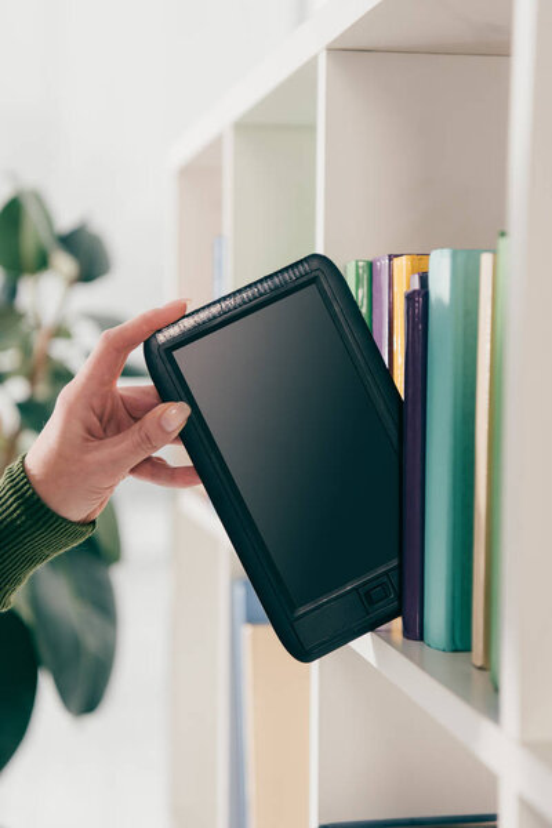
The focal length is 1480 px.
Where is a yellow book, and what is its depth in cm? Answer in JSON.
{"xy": [480, 472], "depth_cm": 71.7}
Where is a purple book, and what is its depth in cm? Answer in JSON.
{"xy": [413, 457], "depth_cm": 77.7}
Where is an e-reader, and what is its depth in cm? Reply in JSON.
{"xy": [294, 447], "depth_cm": 81.6}
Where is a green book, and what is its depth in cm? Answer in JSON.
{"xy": [497, 440], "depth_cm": 70.7}
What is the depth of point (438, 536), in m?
0.76
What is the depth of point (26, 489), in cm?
95.2
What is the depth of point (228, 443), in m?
0.82
